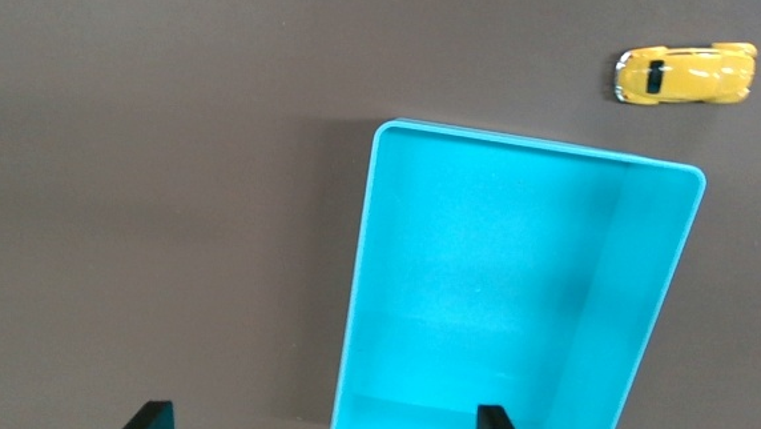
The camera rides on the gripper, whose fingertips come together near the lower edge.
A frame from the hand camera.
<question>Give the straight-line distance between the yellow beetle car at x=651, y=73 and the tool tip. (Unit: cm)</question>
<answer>41.1 cm</answer>
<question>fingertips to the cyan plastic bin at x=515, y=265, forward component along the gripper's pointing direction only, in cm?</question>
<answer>33.8 cm</answer>
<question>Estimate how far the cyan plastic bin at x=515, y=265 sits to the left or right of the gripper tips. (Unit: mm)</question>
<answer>right 162 mm</answer>
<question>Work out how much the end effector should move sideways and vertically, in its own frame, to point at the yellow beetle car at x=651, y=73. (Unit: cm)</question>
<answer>right 25.5 cm and up 15.8 cm</answer>
